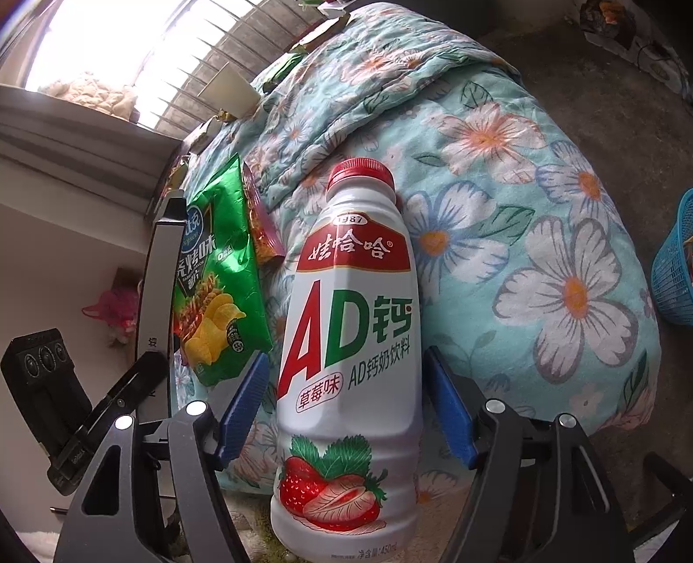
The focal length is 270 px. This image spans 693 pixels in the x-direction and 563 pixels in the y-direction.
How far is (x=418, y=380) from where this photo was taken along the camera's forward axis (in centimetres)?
9.7

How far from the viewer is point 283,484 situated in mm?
79

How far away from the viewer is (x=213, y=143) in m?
0.379

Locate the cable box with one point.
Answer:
(156, 277)

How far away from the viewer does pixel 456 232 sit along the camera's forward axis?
0.132m

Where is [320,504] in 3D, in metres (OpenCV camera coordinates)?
(-0.009, 0.076, 0.069)

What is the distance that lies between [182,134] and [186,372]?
2502mm

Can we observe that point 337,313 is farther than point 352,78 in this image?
No

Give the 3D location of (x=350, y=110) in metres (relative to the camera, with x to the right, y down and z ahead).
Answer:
(0.003, -0.141, 0.193)

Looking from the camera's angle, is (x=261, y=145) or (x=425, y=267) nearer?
(x=425, y=267)

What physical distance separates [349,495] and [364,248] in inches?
3.66

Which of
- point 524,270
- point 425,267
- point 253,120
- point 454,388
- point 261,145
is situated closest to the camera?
point 454,388

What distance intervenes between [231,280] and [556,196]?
0.230m

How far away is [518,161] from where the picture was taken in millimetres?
117

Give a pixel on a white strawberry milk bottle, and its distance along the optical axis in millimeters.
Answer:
(351,348), 92 millimeters

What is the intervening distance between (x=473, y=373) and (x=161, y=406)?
6.70 inches

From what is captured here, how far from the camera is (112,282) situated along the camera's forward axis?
1114mm

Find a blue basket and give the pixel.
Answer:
(678, 268)

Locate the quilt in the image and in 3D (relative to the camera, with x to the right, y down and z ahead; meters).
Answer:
(545, 215), at (0.097, -0.033, 0.104)

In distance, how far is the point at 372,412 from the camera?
85mm

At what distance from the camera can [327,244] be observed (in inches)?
4.44
